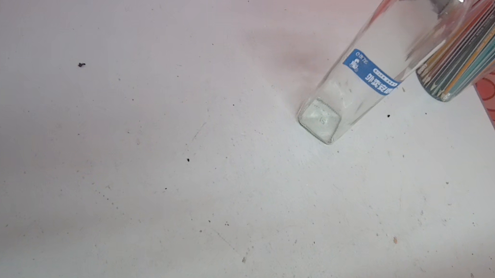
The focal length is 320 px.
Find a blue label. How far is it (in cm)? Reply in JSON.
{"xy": [358, 62], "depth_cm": 28.6}
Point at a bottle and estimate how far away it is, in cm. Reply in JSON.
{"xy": [418, 16], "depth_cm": 24.7}
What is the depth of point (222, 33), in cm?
38.1
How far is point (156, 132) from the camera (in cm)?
30.3
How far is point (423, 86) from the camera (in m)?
0.518
